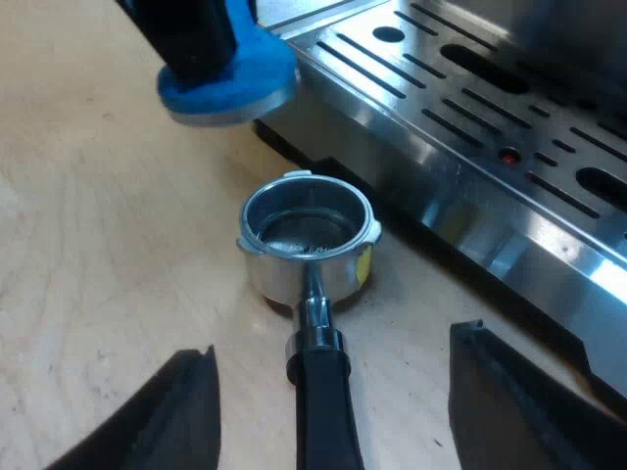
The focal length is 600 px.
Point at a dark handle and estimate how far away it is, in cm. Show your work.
Position in the image: (327, 445)
Opposite edges: (297, 413), (352, 408)
Apparent size = sqrt((352 - 297)**2 + (413 - 408)**2) = 55 px
Physical size ~ 2.0 cm
Depth = focal length * physical size / apparent size = 600 * 2.0 / 55 = 21.8 cm
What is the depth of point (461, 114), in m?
0.298
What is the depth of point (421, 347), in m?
0.269
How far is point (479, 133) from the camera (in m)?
0.288
